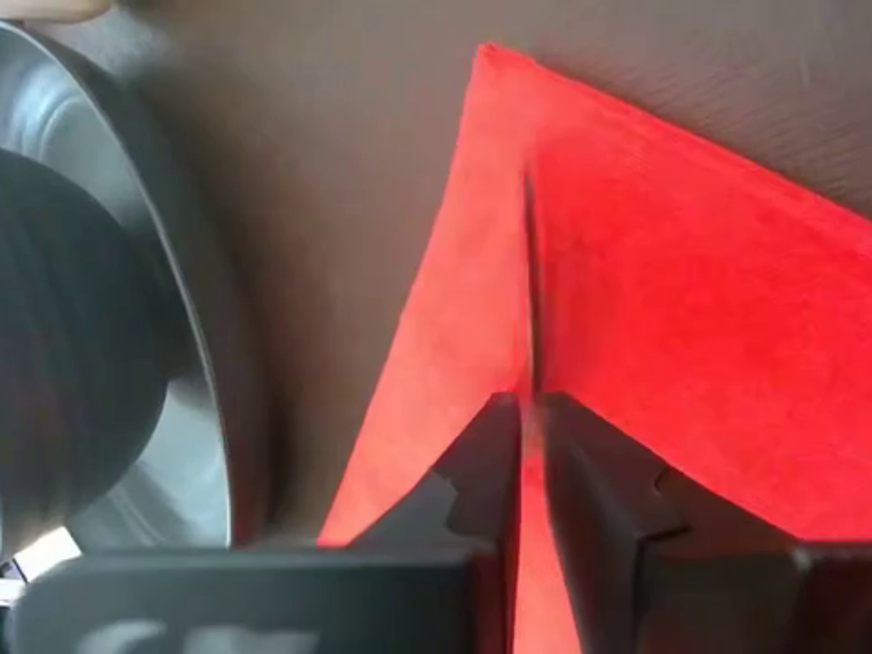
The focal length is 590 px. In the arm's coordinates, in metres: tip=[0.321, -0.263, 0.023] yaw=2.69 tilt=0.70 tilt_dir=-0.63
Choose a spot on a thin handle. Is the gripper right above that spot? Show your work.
Thin handle: pixel (529, 289)
Going straight down, the gripper lands at: (589, 397)
Gap right in the picture ≈ -0.012 m
Gap up in the picture ≈ 0.022 m
Picture right, in the arm's axes = (cos(yaw), sin(yaw)) = (cos(2.69), sin(2.69)) = (-0.900, 0.436)
Picture up, in the arm's axes = (-sin(yaw), cos(yaw)) = (-0.436, -0.900)
Move = gap right * picture right + gap up * picture up = -0.012 * (-0.900, 0.436) + 0.022 * (-0.436, -0.900) = (0.001, -0.025) m
New position = tip + move = (0.321, -0.263) + (0.001, -0.025) = (0.322, -0.288) m
Distance to move = sqrt(0.001^2 + (-0.025)^2) = 0.025 m
Lined up (within 0.02 m)? 0.025 >= 0.02, so no
